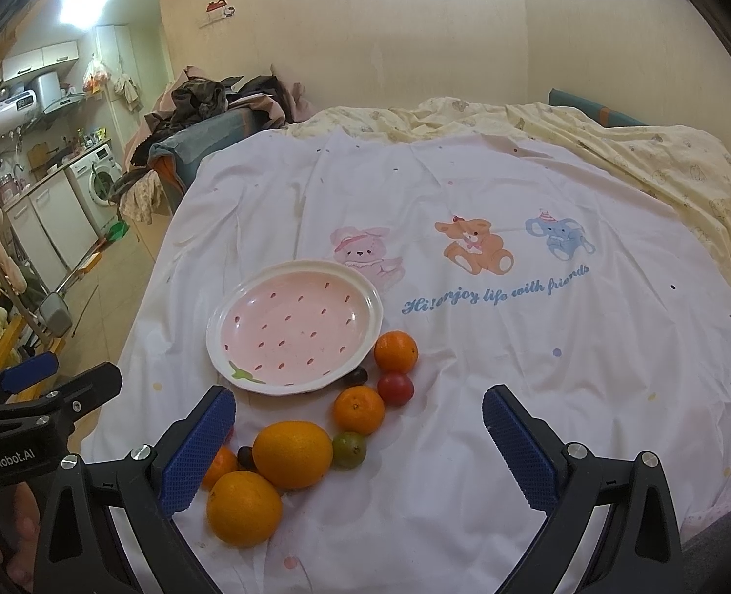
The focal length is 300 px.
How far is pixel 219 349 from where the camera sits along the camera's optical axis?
0.957ft

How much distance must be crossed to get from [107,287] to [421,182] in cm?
186.0

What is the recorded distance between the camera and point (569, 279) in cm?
33.3

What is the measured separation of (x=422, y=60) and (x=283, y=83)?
0.757 metres

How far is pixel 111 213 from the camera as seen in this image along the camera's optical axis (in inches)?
76.38

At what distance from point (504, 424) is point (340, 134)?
826 millimetres

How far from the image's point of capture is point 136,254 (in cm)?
155.5

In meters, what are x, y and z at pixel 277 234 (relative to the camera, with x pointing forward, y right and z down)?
(0.470, -0.142, -0.102)

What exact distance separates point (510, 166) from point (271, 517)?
775 mm

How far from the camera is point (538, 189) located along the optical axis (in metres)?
0.528

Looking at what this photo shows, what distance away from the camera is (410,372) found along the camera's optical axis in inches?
11.12

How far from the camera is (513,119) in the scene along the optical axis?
0.939 metres

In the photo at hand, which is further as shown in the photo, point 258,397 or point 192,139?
point 192,139

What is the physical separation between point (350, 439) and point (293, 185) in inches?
20.78

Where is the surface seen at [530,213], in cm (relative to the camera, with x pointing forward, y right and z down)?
(45.7, 28.9, -14.7)

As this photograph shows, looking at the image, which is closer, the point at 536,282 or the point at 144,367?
the point at 144,367

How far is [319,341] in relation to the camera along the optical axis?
32.6cm

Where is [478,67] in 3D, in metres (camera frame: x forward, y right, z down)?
(1.245, 0.646, -1.297)

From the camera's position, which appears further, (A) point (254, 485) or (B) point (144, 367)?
(B) point (144, 367)

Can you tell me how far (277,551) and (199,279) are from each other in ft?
1.184

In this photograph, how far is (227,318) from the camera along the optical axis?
0.334 m

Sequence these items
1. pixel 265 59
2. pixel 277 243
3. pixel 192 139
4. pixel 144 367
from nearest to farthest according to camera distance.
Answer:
pixel 144 367, pixel 277 243, pixel 192 139, pixel 265 59

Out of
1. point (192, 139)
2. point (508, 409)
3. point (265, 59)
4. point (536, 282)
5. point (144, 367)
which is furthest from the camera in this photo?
point (265, 59)
